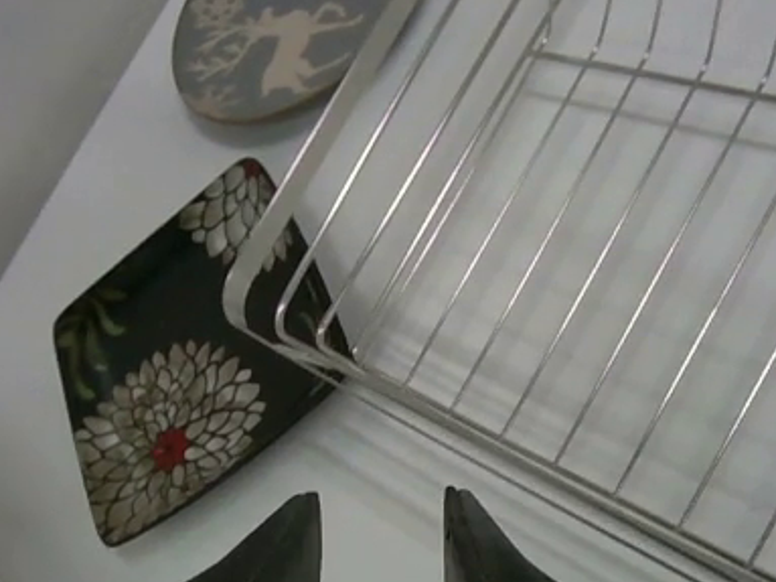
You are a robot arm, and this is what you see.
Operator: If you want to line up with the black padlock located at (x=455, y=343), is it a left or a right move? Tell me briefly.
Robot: I don't see a black padlock.
Operator: Point to the black plate.
Robot: (x=173, y=412)
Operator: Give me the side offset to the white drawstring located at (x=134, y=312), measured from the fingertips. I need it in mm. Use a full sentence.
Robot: This image doesn't seem to have a white drawstring in it.
